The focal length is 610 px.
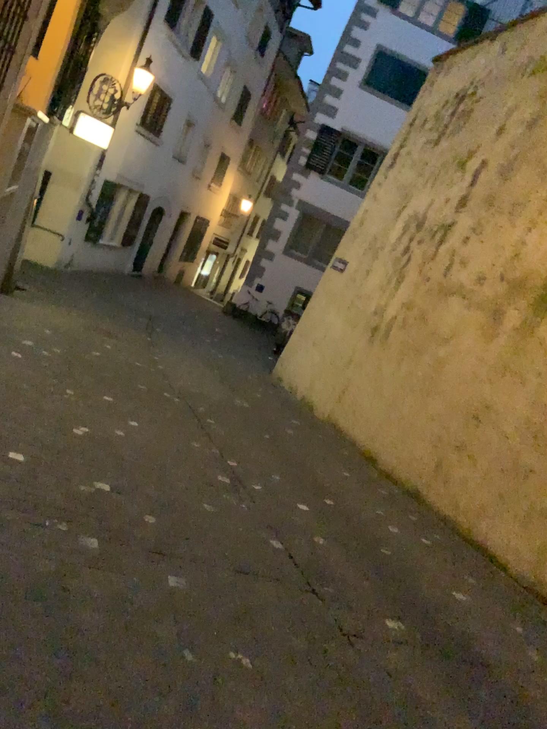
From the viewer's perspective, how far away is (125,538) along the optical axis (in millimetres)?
3035

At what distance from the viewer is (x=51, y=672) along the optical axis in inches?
74.5

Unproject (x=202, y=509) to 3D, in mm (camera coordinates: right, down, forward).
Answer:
(-460, 999, 3961)

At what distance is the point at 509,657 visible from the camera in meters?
3.49

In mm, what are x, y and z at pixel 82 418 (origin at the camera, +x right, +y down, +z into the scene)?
(-1463, 477, 4672)

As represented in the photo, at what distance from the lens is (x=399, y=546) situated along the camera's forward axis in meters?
4.84

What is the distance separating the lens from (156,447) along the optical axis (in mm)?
4895

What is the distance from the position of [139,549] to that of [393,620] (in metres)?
1.50

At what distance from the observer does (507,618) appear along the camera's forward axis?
417 centimetres

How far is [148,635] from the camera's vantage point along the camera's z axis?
91.0 inches

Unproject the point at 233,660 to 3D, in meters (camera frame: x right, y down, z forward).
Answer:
(-0.15, 1.20, 2.40)

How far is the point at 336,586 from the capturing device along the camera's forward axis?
3.61 m

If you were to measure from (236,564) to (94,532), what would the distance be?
0.84 metres

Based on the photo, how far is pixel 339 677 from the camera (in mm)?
2623
